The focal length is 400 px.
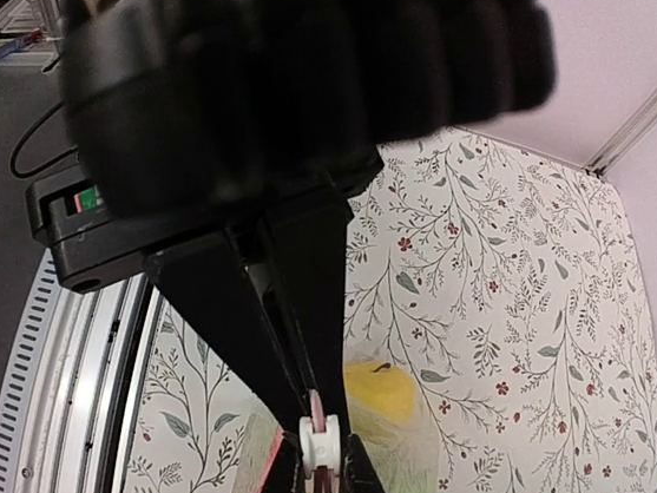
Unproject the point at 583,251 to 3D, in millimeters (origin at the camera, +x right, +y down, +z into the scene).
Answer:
(394, 9, 536)

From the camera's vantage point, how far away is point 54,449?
29.0 cm

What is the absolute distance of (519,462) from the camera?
373mm

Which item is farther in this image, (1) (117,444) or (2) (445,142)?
(2) (445,142)

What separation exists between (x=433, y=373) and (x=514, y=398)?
111 mm

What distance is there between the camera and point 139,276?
39.3 centimetres

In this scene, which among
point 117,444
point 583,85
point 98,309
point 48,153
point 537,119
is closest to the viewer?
point 117,444

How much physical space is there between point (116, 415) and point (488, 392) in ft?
1.285

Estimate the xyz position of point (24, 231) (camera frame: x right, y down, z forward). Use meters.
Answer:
(-0.360, -0.017, 0.382)

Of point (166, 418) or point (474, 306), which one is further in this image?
point (474, 306)

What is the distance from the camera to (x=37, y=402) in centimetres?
30.5

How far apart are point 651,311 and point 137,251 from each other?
73.0 centimetres

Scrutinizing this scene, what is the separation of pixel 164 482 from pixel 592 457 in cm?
49.7

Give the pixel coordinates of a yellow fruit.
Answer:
[381, 392]

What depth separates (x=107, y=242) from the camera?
8.0 cm

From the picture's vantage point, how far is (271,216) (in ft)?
0.299

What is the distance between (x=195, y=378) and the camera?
1.175 feet

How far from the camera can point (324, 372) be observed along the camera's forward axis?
3.86 inches
